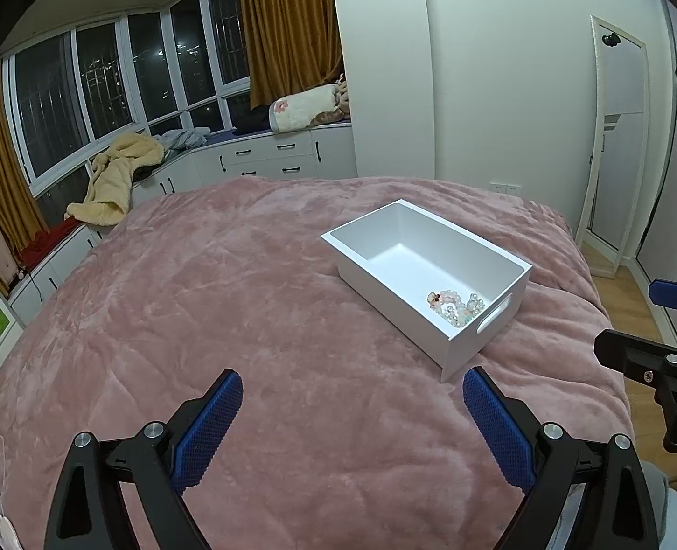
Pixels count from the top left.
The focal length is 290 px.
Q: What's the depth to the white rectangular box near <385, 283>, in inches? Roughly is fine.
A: Roughly 14 in.
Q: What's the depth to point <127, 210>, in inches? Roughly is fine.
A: Roughly 55 in.
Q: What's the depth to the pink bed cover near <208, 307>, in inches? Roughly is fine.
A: Roughly 20 in.
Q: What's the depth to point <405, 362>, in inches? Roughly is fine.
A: Roughly 15 in.
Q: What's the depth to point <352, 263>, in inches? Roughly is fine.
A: Roughly 17 in.
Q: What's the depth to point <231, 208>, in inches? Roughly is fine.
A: Roughly 32 in.
